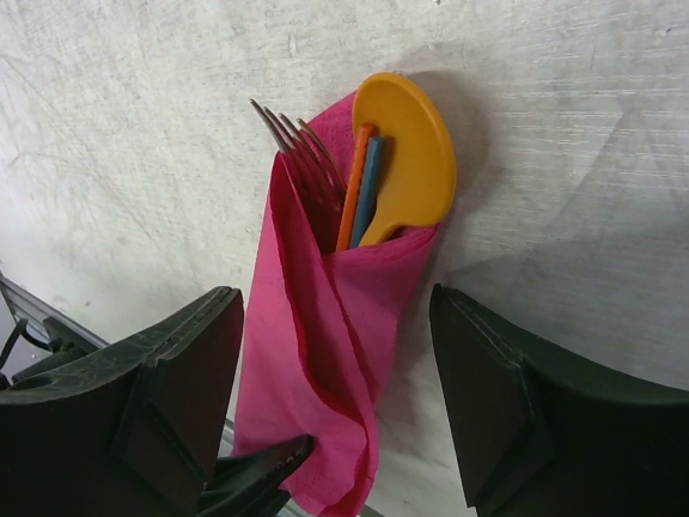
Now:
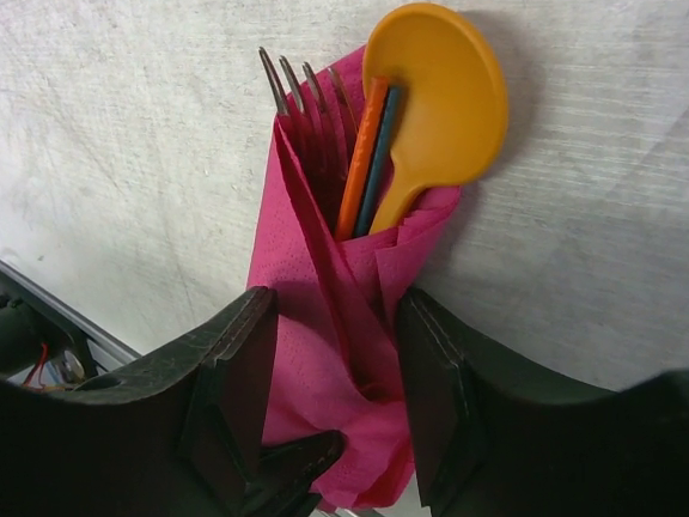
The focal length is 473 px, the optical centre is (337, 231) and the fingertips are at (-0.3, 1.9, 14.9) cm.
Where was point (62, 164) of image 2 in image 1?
[102, 218]
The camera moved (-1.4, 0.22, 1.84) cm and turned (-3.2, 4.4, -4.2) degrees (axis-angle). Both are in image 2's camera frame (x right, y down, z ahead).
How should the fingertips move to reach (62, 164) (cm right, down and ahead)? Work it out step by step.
Same point in image 1: (102, 218)
Lens distortion: small
With the camera's turn undone = (102, 218) rotated by (3.2, -4.4, 4.2) degrees = (56, 171)
Shift in y = 171 - 164 = 7 px, too small to triangulate
Depth by eye: about 29.0 cm
Right of the camera: about -17.0 cm
Down from the camera: about -4.2 cm
Offset = (right, down, depth) - fingertips = (-17.0, -4.2, 29.0) - (-0.3, 1.9, 14.9) = (-16.7, -6.1, 14.1) cm
Between the fingers? no
